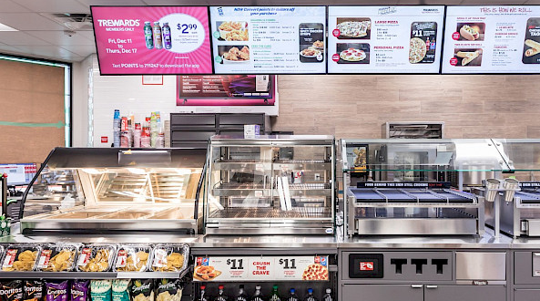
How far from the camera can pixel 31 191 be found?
3404mm

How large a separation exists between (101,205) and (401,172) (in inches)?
100

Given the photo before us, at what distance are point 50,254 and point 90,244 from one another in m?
0.24

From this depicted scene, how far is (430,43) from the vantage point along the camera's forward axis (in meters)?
3.96

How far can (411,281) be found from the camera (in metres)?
2.77

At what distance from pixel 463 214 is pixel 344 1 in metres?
2.55

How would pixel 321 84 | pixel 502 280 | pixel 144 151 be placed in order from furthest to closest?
1. pixel 321 84
2. pixel 144 151
3. pixel 502 280

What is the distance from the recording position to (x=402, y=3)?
14.3ft

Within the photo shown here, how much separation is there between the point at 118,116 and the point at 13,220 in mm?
2717

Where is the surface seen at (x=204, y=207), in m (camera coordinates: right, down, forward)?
(-0.46, 0.41, 3.17)

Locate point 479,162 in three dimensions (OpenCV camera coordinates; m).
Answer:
(1.49, 0.09, 2.93)

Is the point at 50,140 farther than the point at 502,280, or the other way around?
the point at 50,140

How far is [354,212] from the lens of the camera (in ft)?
9.49

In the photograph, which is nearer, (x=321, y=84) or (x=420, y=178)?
(x=420, y=178)

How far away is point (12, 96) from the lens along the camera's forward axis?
6632mm

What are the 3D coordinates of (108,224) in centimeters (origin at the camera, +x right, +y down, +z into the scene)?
(-114, 53, 322)

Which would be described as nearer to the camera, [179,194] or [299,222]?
[299,222]

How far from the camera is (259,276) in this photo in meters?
2.88

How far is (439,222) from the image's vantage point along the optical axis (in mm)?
2836

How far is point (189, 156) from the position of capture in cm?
334

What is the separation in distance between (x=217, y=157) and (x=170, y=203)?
703 mm

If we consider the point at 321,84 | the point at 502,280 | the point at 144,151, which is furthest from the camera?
the point at 321,84

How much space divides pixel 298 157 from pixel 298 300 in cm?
103
